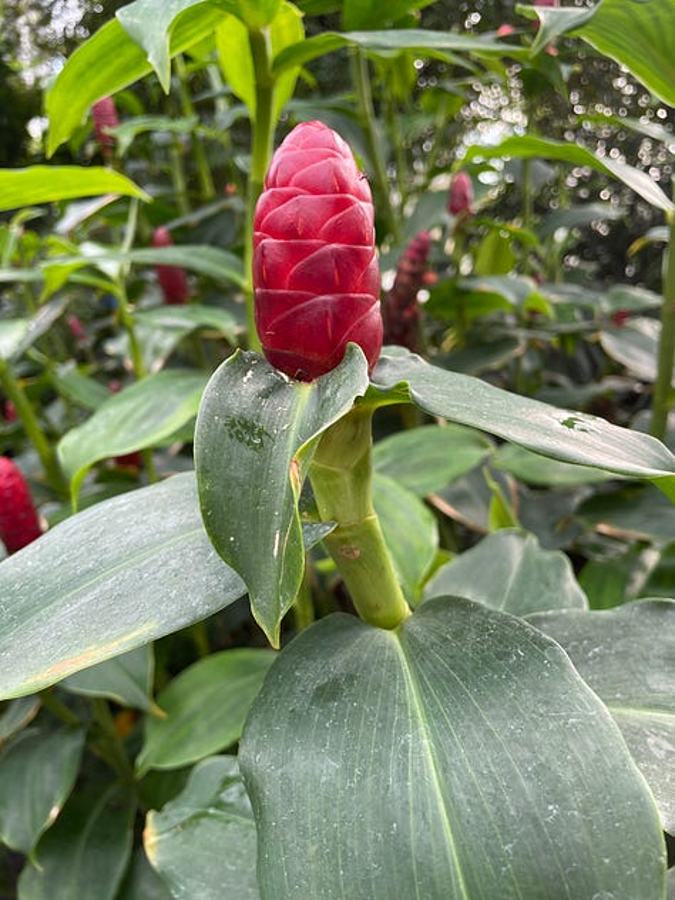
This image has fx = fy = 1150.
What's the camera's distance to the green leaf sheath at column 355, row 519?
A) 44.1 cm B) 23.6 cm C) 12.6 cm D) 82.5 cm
A)
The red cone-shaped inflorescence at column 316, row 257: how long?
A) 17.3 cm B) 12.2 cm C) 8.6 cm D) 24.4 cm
C)
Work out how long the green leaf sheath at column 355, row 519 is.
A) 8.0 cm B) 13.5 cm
A)
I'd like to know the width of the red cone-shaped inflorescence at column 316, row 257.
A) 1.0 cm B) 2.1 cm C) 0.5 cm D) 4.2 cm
D)
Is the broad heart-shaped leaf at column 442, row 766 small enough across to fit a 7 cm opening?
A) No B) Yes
A)
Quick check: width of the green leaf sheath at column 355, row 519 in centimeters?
2.0 cm
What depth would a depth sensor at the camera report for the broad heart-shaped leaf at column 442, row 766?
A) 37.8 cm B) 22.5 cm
A)
